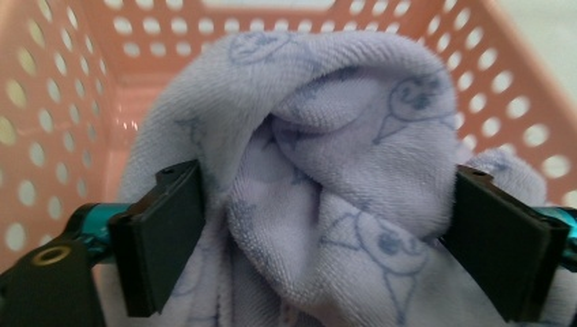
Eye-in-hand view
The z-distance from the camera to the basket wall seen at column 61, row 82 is 133 mm.
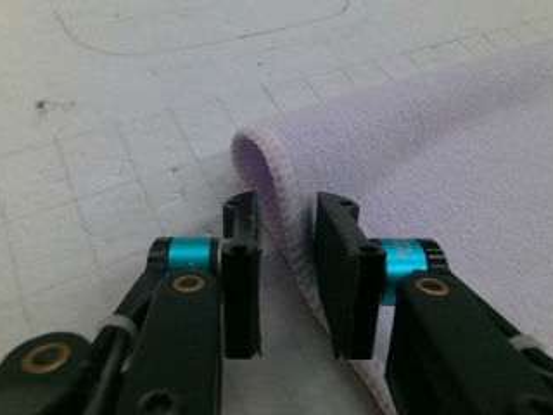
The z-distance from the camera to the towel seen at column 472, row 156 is 148 mm.
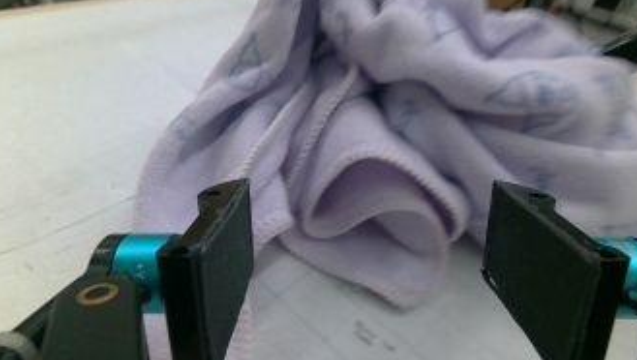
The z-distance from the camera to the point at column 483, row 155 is 152 mm.
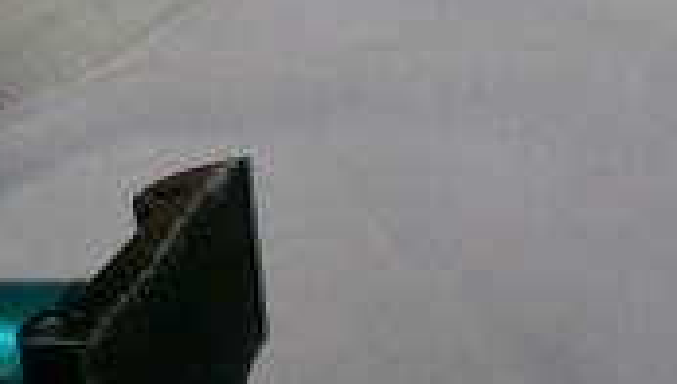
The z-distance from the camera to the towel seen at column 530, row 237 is 195 mm.
